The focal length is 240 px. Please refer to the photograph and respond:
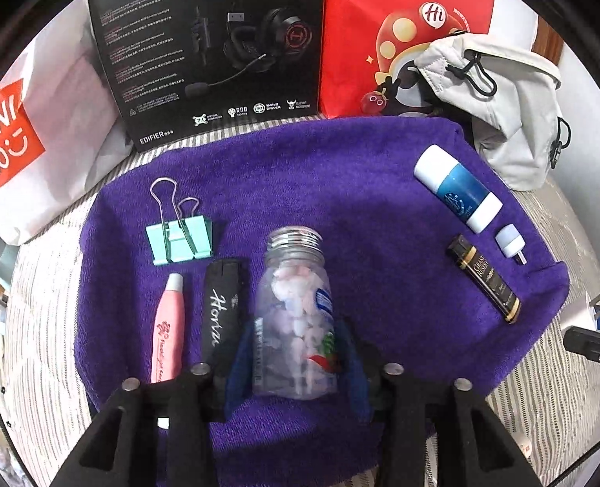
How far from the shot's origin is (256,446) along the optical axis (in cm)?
8.9

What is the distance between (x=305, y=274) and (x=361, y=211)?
8.4 centimetres

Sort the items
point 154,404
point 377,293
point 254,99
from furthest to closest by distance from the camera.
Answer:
1. point 254,99
2. point 377,293
3. point 154,404

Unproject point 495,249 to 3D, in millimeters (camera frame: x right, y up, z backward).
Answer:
(165, -1, -155)

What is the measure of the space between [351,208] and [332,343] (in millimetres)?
103

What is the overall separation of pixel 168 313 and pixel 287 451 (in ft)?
0.319

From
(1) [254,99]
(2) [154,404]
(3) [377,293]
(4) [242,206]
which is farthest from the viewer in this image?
(1) [254,99]

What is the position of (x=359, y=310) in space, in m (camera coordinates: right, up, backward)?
(0.034, -0.038, -0.130)

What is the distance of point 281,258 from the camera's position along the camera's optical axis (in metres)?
0.112

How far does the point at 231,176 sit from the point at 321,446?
18.6 centimetres

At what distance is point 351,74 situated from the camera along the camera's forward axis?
199 millimetres

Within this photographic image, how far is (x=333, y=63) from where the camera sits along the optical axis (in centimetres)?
19.2

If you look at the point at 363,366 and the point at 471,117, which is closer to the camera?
the point at 363,366

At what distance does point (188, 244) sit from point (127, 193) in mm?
73

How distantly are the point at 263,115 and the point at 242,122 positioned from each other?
2.4 centimetres

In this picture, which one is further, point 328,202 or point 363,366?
point 328,202

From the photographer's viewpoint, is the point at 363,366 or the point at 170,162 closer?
the point at 363,366

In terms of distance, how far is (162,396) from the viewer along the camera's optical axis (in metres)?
0.061

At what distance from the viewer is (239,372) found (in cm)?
7.8

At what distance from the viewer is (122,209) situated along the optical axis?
14.4 centimetres

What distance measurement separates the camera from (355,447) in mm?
89

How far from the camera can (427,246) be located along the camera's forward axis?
0.508 feet

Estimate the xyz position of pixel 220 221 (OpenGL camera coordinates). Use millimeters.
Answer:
(-55, 16, -160)
